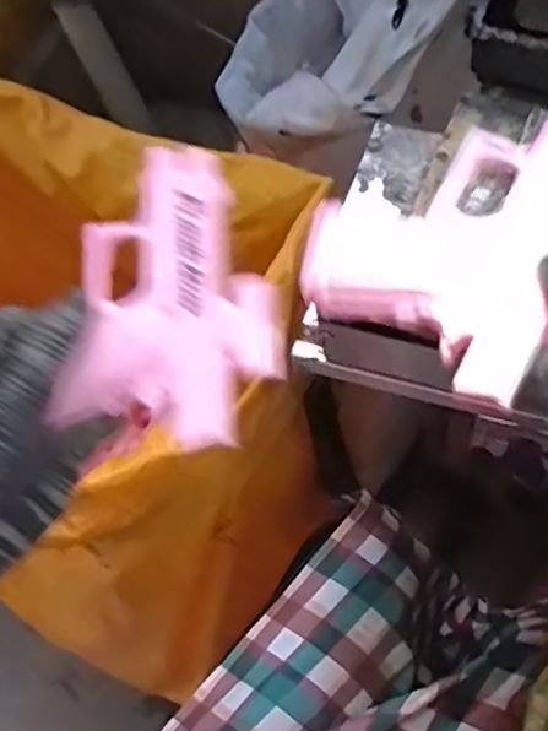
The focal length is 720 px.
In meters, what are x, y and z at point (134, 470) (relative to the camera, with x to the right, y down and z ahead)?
(-0.094, 0.074, 0.518)

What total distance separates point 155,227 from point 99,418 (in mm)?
95

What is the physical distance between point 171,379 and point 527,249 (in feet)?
0.56

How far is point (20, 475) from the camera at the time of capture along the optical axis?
0.35m

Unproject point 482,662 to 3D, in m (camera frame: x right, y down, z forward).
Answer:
(0.146, 0.209, 0.478)

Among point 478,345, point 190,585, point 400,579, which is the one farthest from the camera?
point 190,585

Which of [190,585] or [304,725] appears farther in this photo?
[190,585]

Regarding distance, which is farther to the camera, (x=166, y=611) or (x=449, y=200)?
(x=166, y=611)

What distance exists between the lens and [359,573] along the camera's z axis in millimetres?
524

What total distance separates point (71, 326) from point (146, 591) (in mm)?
404

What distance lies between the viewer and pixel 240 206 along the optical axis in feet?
2.06

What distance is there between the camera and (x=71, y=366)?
351 millimetres

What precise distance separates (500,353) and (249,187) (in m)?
0.39

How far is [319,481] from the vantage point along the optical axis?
788 mm

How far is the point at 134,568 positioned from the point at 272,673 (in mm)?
191

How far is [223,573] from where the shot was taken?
698mm

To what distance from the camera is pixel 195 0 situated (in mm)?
1192

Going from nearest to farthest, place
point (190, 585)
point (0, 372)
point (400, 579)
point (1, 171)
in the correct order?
point (0, 372) < point (400, 579) < point (190, 585) < point (1, 171)

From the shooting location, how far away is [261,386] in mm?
520

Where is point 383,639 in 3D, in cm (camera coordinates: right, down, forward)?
(7.9, 20.1, 50.9)

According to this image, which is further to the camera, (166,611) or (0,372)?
(166,611)

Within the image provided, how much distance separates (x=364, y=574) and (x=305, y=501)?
0.27m

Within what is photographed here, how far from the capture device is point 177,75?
1.27 meters
